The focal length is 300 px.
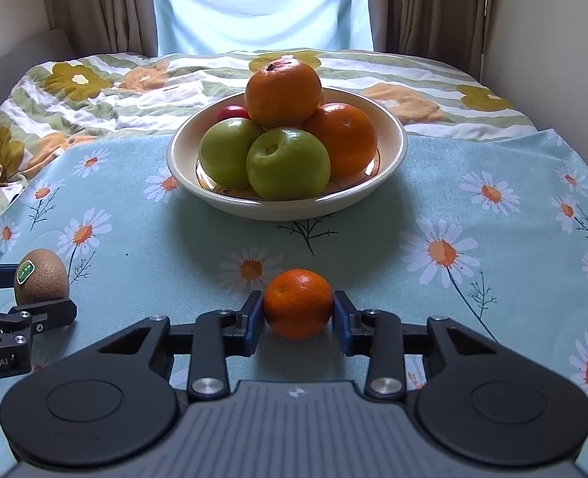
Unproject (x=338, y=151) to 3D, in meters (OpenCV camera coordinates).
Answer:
(0.031, -0.061, 0.202)

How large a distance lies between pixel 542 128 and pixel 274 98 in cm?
107.0

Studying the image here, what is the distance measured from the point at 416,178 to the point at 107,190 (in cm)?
28.9

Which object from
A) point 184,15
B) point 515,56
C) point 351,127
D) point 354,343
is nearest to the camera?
point 354,343

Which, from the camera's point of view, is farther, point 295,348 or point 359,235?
point 359,235

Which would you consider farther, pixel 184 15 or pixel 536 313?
pixel 184 15

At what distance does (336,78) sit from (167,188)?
79.0 cm

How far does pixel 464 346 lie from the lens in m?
0.08

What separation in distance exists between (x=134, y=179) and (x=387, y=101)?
0.69 metres

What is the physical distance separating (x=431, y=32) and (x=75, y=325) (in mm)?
1535

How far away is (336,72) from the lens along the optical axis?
0.87 meters

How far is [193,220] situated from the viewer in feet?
0.72

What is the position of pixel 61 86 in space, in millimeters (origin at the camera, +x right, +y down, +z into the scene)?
(-903, -577, 794)

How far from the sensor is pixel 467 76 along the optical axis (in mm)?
948

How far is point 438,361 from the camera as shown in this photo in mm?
70

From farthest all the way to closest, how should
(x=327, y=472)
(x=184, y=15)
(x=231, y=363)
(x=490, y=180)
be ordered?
1. (x=184, y=15)
2. (x=490, y=180)
3. (x=231, y=363)
4. (x=327, y=472)

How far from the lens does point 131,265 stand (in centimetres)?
19.4

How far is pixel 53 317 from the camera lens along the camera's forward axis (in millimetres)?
141

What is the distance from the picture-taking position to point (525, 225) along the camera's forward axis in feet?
0.65

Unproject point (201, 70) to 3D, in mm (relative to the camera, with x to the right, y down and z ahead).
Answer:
(-333, -596, 924)

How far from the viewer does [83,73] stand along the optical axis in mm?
902

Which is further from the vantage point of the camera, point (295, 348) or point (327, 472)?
point (295, 348)

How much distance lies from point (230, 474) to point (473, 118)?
2.834ft
